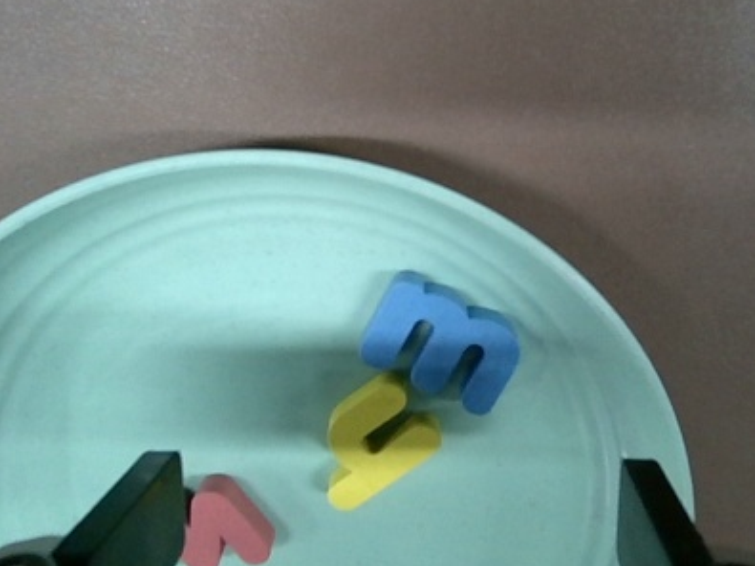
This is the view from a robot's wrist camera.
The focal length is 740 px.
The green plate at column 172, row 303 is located 3 inches from the end effector's fingertips.
